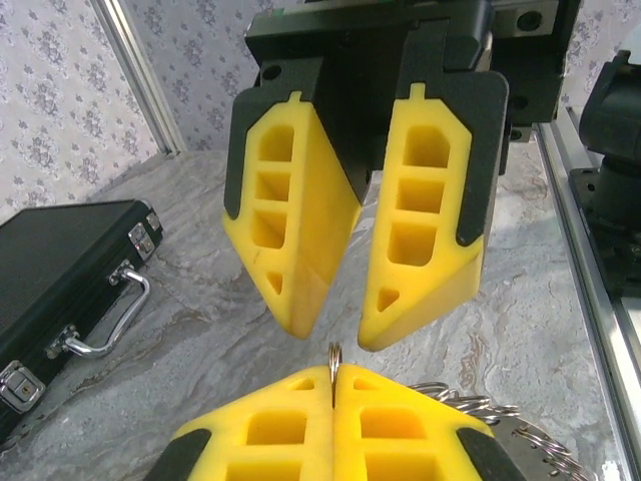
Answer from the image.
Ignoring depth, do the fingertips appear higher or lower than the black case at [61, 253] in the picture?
The fingertips are lower in the picture.
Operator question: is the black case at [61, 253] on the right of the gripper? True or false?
false
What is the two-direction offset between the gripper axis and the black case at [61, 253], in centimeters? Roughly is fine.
Move the gripper 28 centimeters left and 12 centimeters down.
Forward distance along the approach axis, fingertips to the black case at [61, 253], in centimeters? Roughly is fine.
29 centimeters in the pointing direction.
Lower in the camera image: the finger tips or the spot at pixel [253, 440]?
The spot at pixel [253, 440] is lower in the camera image.
